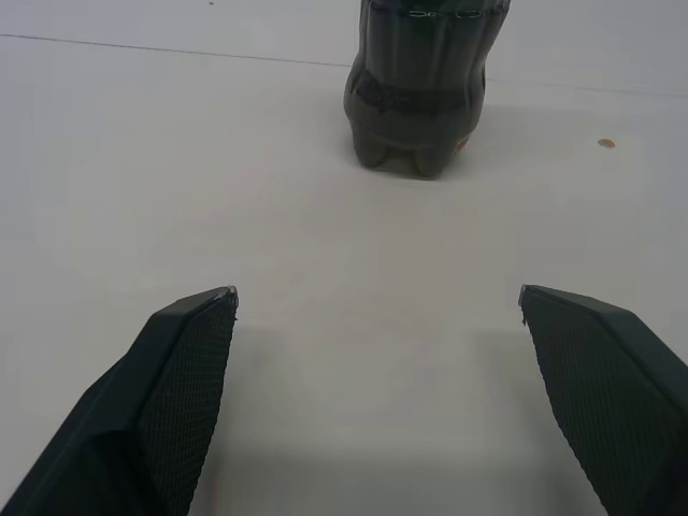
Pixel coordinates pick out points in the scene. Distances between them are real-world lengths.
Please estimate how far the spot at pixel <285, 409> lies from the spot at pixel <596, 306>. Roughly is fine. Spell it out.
eight centimetres
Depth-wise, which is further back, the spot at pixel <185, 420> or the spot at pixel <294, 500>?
the spot at pixel <294, 500>
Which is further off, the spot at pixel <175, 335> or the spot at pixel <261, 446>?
the spot at pixel <261, 446>
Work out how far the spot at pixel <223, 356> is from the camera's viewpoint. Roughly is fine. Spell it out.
nine centimetres
